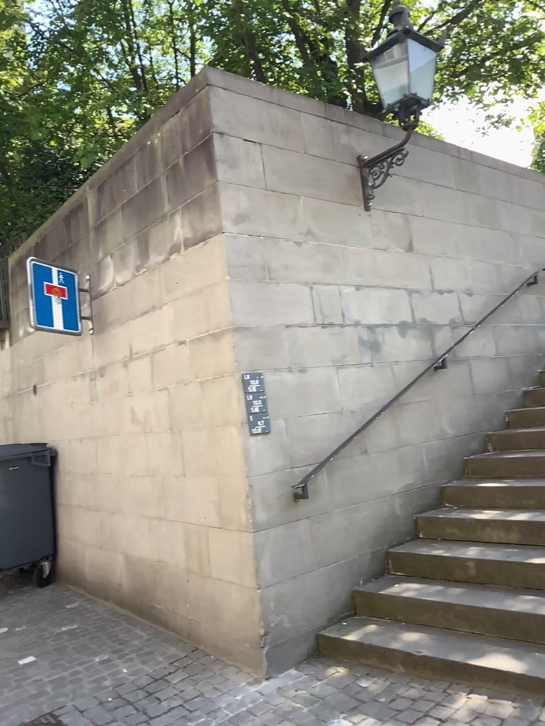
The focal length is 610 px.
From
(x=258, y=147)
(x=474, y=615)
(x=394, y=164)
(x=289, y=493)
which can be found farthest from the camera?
(x=394, y=164)

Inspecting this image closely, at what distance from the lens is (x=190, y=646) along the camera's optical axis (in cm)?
373

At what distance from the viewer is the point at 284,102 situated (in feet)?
13.1

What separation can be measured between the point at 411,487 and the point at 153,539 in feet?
5.96

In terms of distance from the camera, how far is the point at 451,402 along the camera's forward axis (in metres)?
4.62

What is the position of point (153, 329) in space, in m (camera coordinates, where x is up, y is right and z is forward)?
(0.22, -0.83, 4.15)

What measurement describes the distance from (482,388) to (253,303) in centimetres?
232

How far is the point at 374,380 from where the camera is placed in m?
4.14

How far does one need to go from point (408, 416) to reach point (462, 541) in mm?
918

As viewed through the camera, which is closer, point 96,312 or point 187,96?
point 187,96

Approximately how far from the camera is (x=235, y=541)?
3.38m

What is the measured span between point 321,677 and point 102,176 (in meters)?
3.93

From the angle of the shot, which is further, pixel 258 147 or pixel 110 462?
pixel 110 462

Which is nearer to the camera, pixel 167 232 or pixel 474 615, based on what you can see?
pixel 474 615

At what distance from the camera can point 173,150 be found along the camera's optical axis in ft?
12.9

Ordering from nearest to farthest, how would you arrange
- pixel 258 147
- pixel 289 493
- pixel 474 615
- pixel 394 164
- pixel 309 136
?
pixel 474 615 → pixel 289 493 → pixel 258 147 → pixel 309 136 → pixel 394 164

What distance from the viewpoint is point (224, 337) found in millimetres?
3514

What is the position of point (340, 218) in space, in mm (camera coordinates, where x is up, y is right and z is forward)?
(987, 464, 4188)

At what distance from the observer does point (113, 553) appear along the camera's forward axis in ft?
15.5

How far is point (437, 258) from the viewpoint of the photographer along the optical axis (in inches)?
190

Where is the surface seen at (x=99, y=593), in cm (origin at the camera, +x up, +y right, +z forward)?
(-189, -142, 493)

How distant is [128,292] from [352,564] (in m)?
2.47

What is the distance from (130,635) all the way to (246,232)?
2.74m
